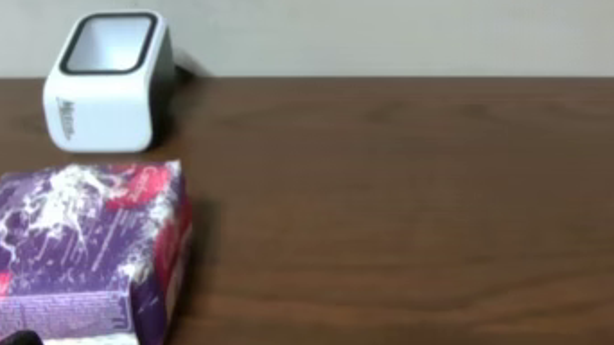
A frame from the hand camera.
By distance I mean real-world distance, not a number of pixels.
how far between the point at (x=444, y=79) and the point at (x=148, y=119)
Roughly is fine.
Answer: Close to 12 inches.
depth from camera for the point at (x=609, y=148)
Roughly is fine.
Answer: The point at (x=609, y=148) sits about 18 inches away.
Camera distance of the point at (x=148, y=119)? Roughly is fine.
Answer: I'd say 19 inches.
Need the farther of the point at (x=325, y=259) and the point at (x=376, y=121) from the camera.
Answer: the point at (x=376, y=121)
